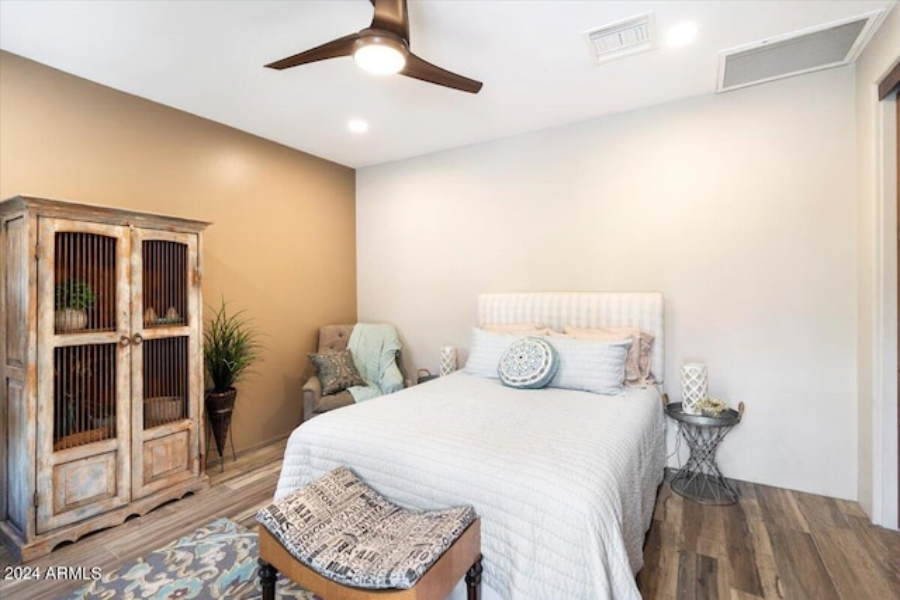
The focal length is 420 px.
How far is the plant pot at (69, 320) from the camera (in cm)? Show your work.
Edge pixels: (54, 320), (88, 320)
Physical span ≈ 18.3 cm
Apparent span = 88 - 54 = 34 px
Distance = focal length · physical span / apparent span = 420 · 18.3 / 34 = 226.1 cm
